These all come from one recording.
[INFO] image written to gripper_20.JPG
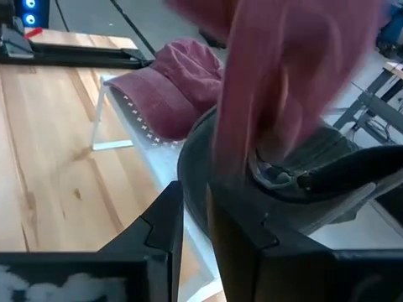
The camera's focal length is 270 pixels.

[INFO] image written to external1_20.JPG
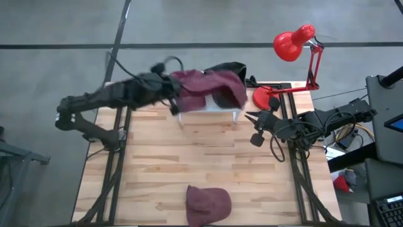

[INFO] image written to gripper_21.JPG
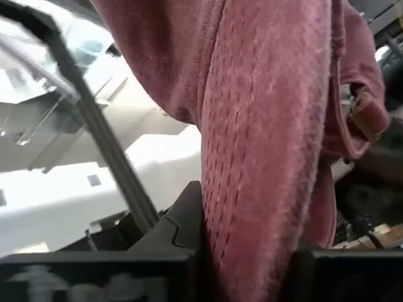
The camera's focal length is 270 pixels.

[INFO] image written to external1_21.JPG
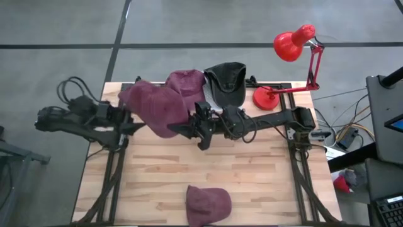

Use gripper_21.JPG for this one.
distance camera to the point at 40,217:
2.87 meters.
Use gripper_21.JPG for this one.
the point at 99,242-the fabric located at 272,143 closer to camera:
The fabric located at 272,143.
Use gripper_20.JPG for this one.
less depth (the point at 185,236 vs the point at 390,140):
The point at 185,236.
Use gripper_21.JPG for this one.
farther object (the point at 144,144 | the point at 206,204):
The point at 144,144.
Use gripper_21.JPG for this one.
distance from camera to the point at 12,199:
2.75 meters.
